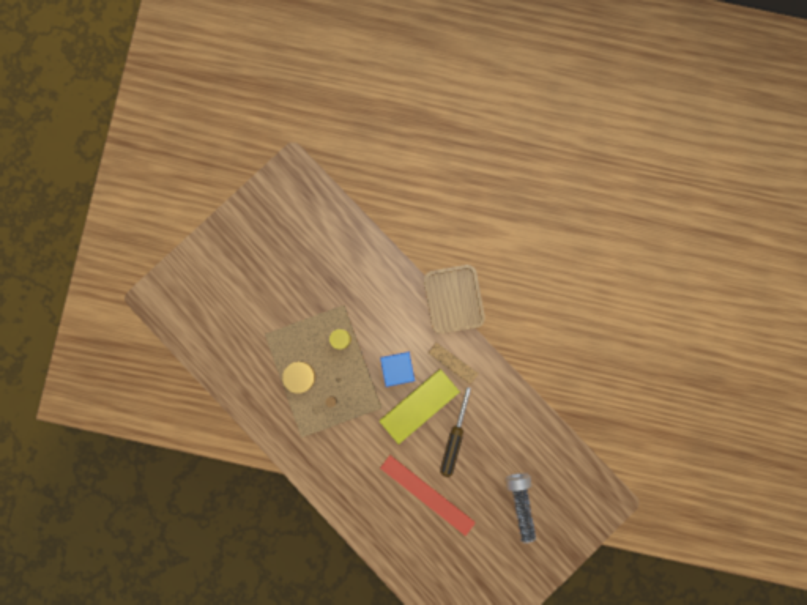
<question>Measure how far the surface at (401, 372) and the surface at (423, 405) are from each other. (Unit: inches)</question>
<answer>2</answer>
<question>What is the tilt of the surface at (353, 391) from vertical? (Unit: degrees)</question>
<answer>90</answer>
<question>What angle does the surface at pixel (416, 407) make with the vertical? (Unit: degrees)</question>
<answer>90</answer>
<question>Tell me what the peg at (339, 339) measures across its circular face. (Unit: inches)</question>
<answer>1</answer>
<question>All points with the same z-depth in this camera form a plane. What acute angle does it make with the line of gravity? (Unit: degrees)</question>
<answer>86</answer>
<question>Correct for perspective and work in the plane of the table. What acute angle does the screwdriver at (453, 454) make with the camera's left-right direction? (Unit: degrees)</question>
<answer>75</answer>
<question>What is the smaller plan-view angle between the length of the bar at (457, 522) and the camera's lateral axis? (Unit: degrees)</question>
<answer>38</answer>
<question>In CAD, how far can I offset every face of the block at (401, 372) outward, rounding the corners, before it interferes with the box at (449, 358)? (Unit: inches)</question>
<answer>1</answer>
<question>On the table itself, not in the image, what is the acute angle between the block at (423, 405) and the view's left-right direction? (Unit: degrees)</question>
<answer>40</answer>
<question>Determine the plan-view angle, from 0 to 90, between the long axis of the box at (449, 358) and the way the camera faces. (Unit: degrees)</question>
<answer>53</answer>
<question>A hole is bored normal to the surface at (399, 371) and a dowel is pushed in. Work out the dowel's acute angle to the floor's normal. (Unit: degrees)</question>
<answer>0</answer>
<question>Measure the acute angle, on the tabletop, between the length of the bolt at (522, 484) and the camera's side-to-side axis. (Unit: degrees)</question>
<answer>80</answer>
